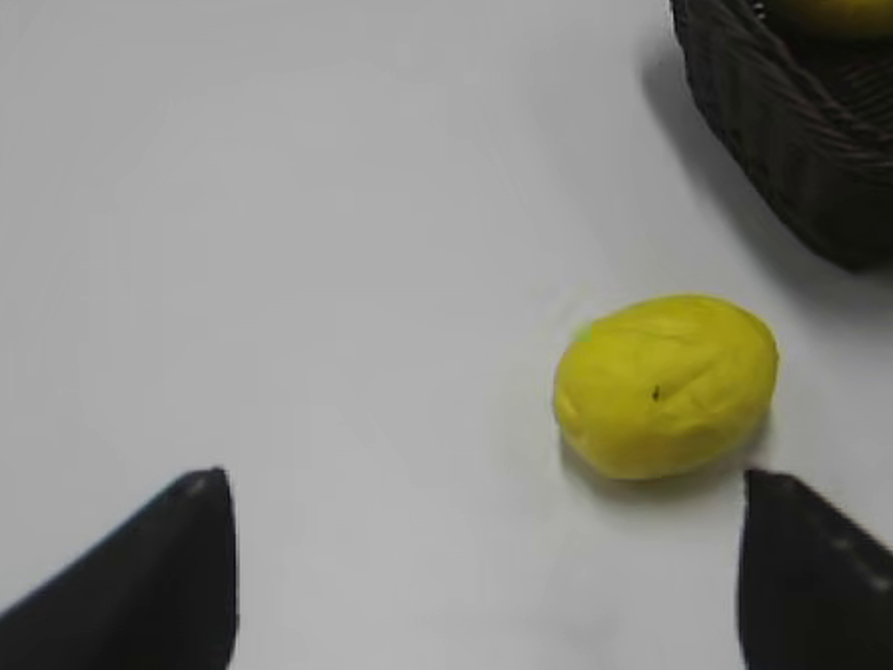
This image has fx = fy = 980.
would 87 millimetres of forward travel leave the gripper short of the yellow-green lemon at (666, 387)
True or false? true
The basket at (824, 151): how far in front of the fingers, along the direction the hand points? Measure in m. ~0.241 metres
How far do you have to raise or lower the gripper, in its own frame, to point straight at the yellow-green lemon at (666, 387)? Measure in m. 0.077 metres down
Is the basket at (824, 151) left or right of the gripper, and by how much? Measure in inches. 4.8 inches right
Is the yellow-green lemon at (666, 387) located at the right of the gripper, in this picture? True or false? true
